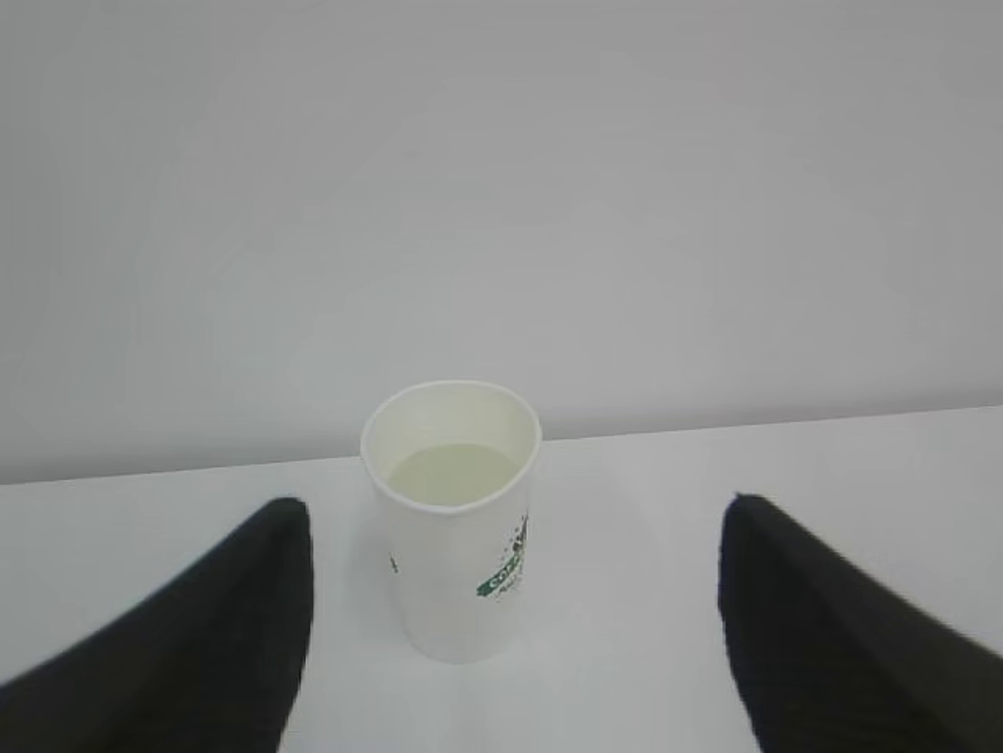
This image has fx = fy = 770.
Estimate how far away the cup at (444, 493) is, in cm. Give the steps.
True size: about 13.2 cm
Edges: (423, 652), (459, 382)
Size in the image = sqrt((459 - 423)^2 + (652 - 382)^2) = 272 px
Distance = focal length * true size / size in the image = 770 * 13.2 / 272 = 37.4 cm
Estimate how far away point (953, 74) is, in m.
0.418
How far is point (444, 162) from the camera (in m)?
0.419
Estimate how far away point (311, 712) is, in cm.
35.5
